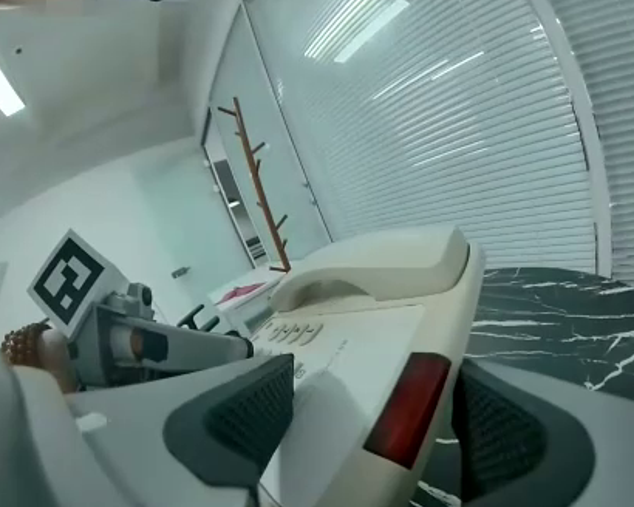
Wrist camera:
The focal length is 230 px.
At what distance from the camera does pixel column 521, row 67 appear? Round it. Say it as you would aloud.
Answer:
twelve inches
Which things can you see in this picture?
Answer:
I can see a desk telephone, gripper jaws with dark pads, a square black-and-white marker, a wooden coat stand, window blinds and a dark marbled surface.
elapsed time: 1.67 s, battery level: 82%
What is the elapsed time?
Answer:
The elapsed time is 1.67 s.
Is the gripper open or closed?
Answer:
The gripper is open, with its two jaws apart.
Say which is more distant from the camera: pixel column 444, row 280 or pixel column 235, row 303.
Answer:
pixel column 235, row 303
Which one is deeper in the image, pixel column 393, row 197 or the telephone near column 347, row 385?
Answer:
pixel column 393, row 197
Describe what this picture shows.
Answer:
A wide-angle view of a bright room shows a pale desk telephone between two gripper jaws, with a dark marbled surface to the right, and a wooden coat stand and white blinds behind.
